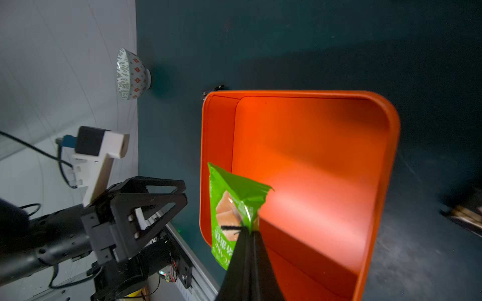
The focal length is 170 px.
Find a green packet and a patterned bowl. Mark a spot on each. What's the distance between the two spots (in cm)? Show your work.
Green packet: pixel (228, 189), depth ≈ 10.1 cm
Patterned bowl: pixel (133, 73), depth ≈ 38.7 cm
Offset across the image ≈ 30.5 cm
Depth offset = 38.7 - 10.1 = 28.6 cm
Straight-line distance = sqrt(offset across the image^2 + depth offset^2) = sqrt(30.5^2 + 28.6^2) = 41.8 cm
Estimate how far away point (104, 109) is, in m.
0.500
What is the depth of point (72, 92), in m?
0.447
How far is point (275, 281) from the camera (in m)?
0.060
